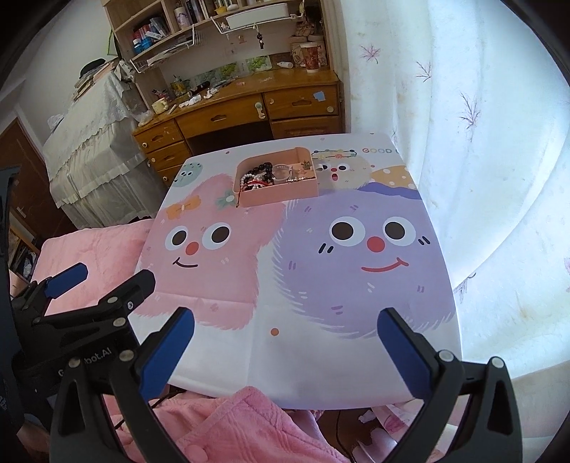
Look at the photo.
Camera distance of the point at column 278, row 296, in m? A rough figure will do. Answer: 0.35 metres or so.
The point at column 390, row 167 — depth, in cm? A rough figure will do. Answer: 46 centimetres, roughly.
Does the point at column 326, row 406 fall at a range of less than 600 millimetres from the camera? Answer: yes
